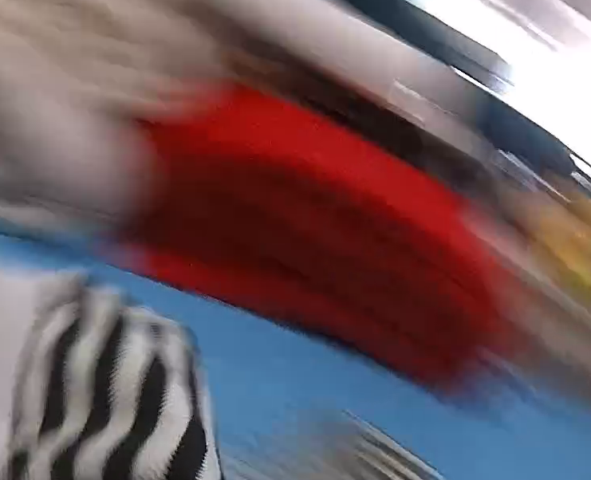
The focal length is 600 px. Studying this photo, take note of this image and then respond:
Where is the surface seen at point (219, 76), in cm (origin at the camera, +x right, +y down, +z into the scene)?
(-9.5, -22.1, 77.0)

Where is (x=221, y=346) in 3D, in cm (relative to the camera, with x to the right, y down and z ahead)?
(-8.1, 11.7, 64.2)

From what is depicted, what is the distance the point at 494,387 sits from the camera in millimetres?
945

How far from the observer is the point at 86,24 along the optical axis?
68.2 cm

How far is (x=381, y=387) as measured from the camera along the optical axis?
29.31 inches

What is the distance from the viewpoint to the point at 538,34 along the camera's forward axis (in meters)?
2.016

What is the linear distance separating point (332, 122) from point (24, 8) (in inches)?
16.56

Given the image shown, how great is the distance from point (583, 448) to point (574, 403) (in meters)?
0.194

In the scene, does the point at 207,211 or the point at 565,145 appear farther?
the point at 565,145

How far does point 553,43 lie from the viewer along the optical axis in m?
2.022

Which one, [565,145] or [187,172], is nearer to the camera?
[187,172]

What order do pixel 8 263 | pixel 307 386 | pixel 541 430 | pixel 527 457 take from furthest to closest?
pixel 541 430, pixel 527 457, pixel 307 386, pixel 8 263

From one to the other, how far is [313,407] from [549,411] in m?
0.598

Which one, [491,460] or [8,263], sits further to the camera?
[491,460]

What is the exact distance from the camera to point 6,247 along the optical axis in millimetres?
596

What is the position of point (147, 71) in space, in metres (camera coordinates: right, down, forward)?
(-0.178, -0.218, 0.714)

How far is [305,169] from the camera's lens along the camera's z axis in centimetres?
69.1

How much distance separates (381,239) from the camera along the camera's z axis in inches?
28.77

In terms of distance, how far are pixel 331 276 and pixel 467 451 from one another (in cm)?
28.8

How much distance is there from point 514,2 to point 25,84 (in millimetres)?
1906

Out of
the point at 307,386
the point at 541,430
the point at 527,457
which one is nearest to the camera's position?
the point at 307,386

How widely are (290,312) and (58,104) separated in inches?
15.41

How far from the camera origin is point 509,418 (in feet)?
2.853
